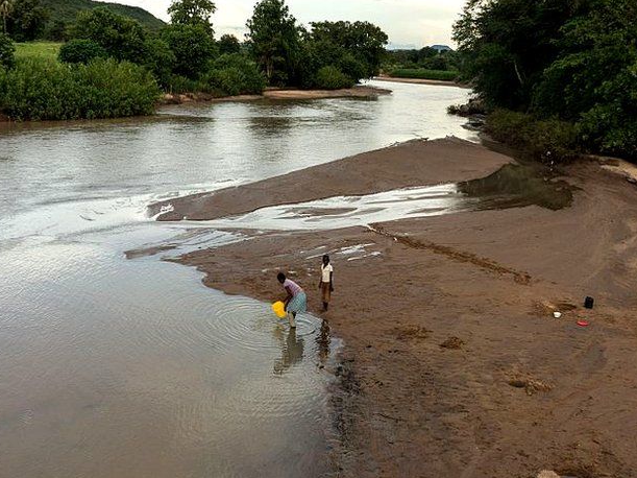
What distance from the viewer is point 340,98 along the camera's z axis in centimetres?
7193

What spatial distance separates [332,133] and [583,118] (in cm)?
1613

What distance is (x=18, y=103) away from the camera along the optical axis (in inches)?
1467

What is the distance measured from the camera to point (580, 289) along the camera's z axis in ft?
36.8

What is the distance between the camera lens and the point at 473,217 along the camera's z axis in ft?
52.9

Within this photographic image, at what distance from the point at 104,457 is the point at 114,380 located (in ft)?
5.98

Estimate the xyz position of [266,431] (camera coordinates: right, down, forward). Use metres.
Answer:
(-0.66, 2.44, 7.45)

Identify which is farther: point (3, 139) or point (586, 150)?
point (3, 139)

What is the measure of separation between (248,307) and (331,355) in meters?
2.34

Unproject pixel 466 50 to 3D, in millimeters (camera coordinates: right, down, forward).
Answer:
(9769, -12415, 38554)

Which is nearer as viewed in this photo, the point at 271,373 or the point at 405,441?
the point at 405,441

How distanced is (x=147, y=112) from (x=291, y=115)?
11.5 meters

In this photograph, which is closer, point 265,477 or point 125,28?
point 265,477

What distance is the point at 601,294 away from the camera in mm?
10970

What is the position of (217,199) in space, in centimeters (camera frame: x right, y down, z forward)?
(-315, -122, 1823)

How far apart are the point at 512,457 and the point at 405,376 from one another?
6.88 feet

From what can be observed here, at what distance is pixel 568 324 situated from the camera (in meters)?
9.79

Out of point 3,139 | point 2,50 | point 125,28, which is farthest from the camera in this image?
point 125,28

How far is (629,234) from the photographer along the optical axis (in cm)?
1415

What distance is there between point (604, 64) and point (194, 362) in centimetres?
2282

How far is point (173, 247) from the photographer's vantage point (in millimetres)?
14047

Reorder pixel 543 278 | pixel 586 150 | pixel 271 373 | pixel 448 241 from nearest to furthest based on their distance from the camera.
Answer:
pixel 271 373 → pixel 543 278 → pixel 448 241 → pixel 586 150

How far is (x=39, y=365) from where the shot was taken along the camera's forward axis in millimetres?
8957
